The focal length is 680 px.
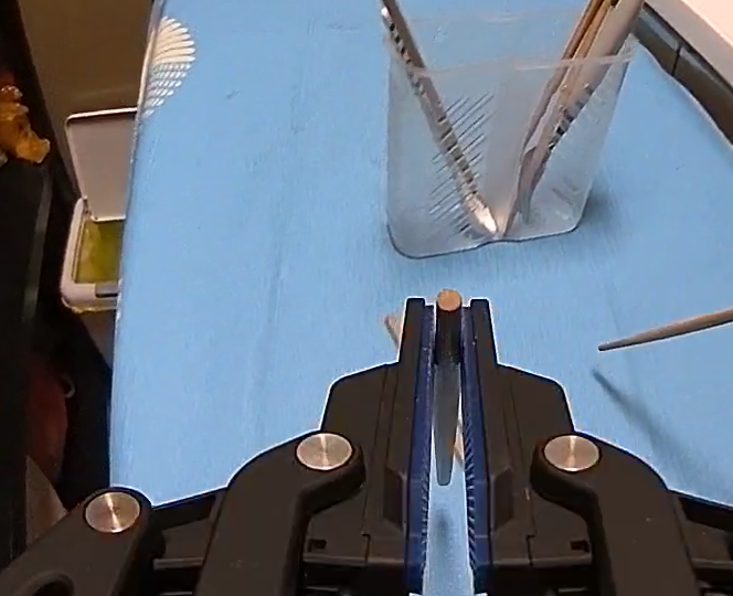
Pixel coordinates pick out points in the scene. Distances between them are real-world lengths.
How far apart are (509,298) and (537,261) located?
0.131 feet

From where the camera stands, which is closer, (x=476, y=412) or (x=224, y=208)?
(x=476, y=412)

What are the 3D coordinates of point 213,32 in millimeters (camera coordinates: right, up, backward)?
(-161, 261, -640)

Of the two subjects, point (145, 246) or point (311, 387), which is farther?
point (145, 246)

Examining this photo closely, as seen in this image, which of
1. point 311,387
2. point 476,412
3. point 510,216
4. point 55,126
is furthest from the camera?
point 55,126

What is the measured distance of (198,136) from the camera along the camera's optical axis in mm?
540

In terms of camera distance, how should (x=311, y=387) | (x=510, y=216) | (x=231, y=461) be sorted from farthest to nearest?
1. (x=510, y=216)
2. (x=311, y=387)
3. (x=231, y=461)

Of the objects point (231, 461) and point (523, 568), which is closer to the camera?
point (523, 568)

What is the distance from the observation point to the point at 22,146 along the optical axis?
0.97m

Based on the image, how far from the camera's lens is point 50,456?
945 millimetres

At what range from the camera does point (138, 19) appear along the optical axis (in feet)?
2.99

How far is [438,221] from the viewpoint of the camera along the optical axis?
1.477ft

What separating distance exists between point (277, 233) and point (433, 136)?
0.456 ft

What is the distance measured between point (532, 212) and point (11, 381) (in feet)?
2.12

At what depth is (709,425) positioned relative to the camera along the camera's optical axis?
37.5cm

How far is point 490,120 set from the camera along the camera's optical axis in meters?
0.39

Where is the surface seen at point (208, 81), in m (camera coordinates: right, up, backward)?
(-0.149, 0.192, -0.588)

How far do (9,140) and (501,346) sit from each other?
0.88m

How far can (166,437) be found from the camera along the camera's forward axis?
1.239ft

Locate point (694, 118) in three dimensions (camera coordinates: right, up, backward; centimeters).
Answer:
(30.6, 15.9, -56.4)

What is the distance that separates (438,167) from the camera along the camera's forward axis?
1.371 ft

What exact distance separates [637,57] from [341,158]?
34.5cm

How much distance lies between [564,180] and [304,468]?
401 millimetres
